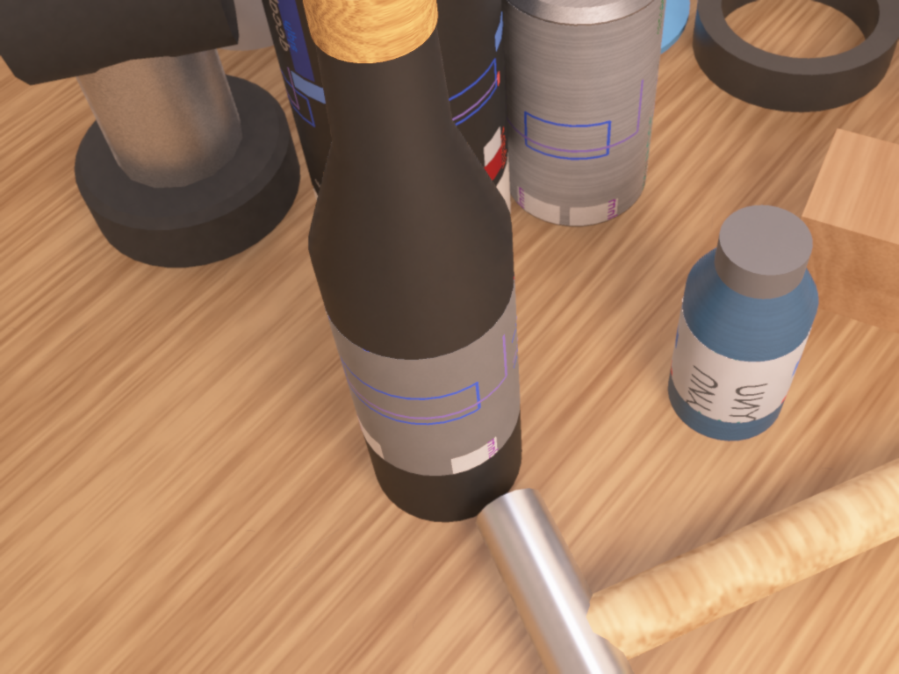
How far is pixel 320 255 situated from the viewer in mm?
293

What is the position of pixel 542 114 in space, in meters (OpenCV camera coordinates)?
(0.038, -0.090, 0.422)

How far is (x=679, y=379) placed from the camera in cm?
40.1

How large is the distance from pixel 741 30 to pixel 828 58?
0.07 metres

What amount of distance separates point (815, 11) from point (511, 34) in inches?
9.05

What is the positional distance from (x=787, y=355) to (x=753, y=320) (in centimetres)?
2.4

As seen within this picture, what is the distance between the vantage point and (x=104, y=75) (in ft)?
1.35

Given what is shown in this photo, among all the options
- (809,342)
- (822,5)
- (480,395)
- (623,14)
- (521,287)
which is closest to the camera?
(480,395)

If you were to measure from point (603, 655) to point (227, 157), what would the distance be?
10.67 inches

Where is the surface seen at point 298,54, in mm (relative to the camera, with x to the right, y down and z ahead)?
(-54, -100, 369)

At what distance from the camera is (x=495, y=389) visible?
338mm

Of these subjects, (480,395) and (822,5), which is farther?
(822,5)

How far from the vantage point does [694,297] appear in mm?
365

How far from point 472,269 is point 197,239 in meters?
0.21

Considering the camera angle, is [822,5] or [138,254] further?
[822,5]

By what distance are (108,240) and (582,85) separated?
9.17 inches

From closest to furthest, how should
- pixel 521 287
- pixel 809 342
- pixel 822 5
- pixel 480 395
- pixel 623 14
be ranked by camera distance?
pixel 480 395 < pixel 623 14 < pixel 809 342 < pixel 521 287 < pixel 822 5

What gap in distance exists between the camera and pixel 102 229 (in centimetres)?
48.1

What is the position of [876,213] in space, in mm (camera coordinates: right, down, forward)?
(166, -48, 404)

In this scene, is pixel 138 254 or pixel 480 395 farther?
pixel 138 254

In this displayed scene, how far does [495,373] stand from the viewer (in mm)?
331

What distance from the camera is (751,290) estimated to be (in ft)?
1.13

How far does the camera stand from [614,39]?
0.39 meters
